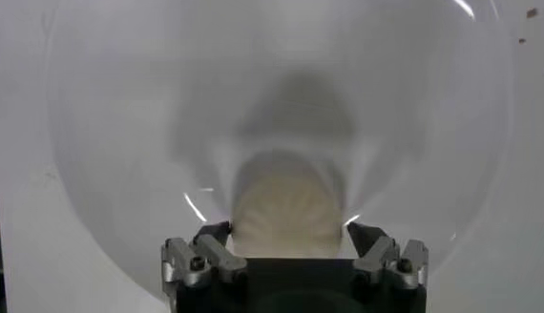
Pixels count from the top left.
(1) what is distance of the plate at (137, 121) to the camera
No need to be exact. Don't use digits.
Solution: two hundred twenty-seven millimetres
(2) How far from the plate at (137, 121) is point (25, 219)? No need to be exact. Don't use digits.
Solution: one hundred twenty-four millimetres
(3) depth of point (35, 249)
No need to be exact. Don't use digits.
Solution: two hundred forty-nine millimetres
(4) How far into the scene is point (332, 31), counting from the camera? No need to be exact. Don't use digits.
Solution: two hundred twenty-three millimetres
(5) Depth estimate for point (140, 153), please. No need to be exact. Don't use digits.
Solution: two hundred thirty millimetres
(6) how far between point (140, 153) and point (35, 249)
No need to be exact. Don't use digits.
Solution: one hundred twenty-one millimetres
